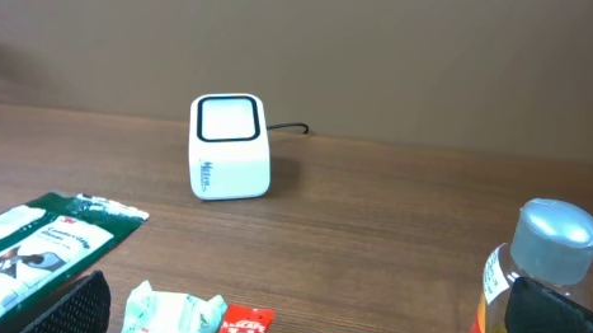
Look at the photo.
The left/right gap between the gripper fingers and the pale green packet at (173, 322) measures 89 mm to the left.
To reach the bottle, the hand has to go right.
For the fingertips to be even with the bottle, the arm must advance 54 mm.
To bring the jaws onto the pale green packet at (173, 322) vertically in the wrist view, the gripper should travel 145 mm down.
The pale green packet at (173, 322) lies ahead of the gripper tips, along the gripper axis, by 124 mm.
